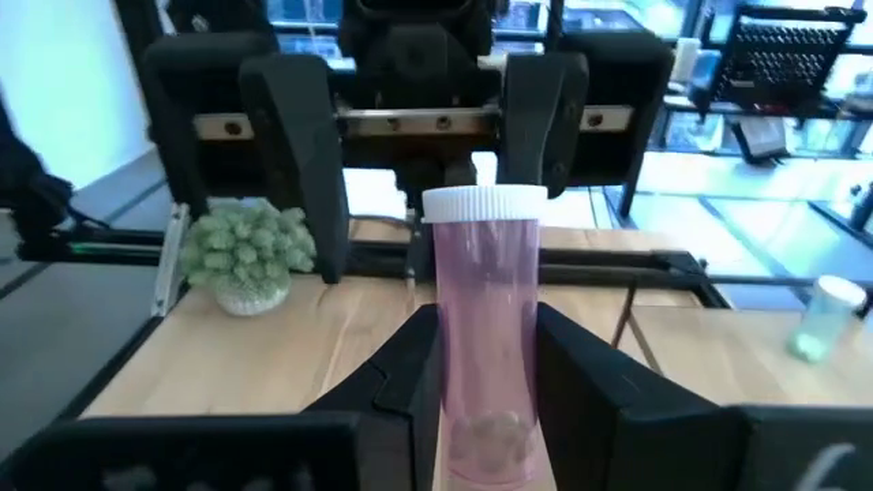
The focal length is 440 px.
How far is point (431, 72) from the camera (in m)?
0.161
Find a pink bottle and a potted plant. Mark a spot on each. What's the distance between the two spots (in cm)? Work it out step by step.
Pink bottle: at (483, 217), depth ≈ 9.4 cm
Potted plant: at (247, 244), depth ≈ 50.6 cm
Offset across the image ≈ 23.5 cm
Depth offset = 50.6 - 9.4 = 41.2 cm
Distance = √(offset across the image² + depth offset²) = √(23.5² + 41.2²) = 47.4 cm
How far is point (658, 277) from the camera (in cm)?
65.8
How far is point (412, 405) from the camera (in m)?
0.062
